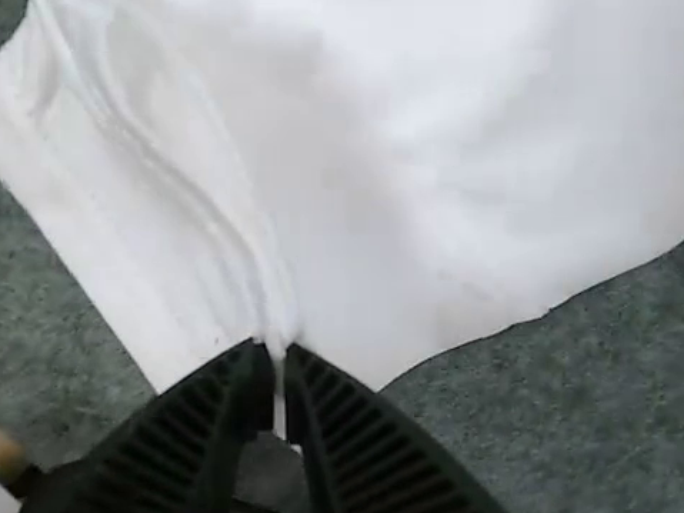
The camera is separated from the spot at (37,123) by 14 cm.
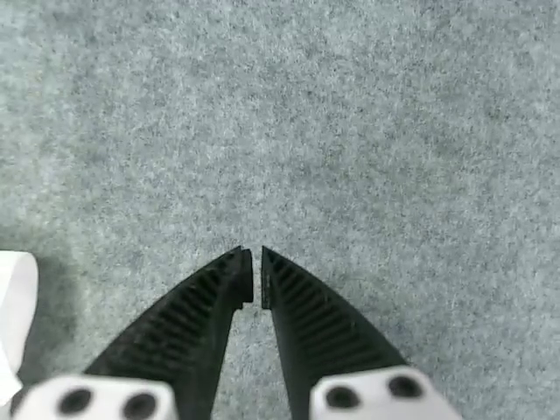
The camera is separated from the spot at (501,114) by 19 cm.
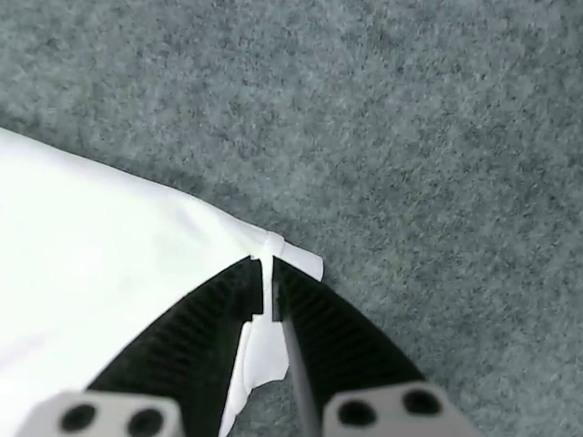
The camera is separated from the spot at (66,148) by 15 cm.
